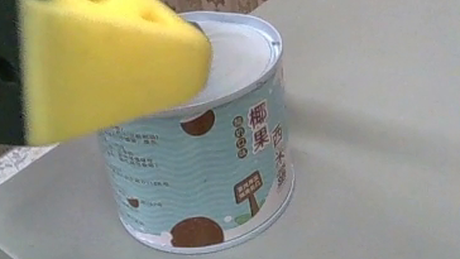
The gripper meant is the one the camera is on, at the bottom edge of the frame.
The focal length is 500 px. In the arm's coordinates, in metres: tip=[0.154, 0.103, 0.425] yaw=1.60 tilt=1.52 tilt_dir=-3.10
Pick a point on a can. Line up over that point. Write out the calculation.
Can: pixel (199, 169)
Where the gripper would land: below the image
Error right in the image ≈ -0.015 m
Error up in the image ≈ 0.060 m
Image right, in the arm's axes = (cos(yaw), sin(yaw)) = (cos(1.60), sin(1.60)) = (-0.029, 1.000)
Image up, in the arm's axes = (-sin(yaw), cos(yaw)) = (-1.000, -0.029)
Move = error right × image right + error up × image up = -0.015 × (-0.029, 1.000) + 0.060 × (-1.000, -0.029) = (-0.060, -0.017) m
Goal = tip + move = (0.154, 0.103) + (-0.060, -0.017) = (0.094, 0.086) m
Length of the move = √((-0.060)² + (-0.017)²) = 0.062 m
Lined up already (within 0.02 m)? 0.062 ≥ 0.02, so no
